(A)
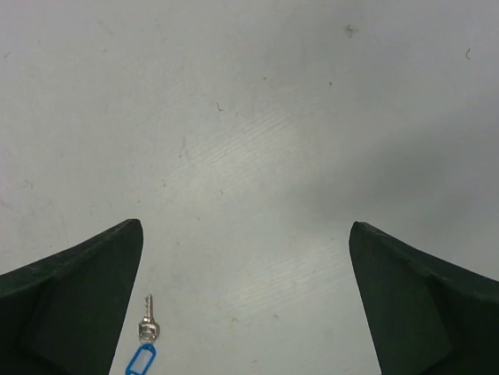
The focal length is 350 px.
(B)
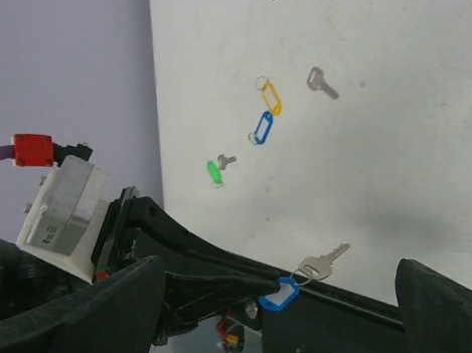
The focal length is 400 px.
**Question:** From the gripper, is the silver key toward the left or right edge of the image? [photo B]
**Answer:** right

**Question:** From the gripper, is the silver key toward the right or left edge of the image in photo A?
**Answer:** left

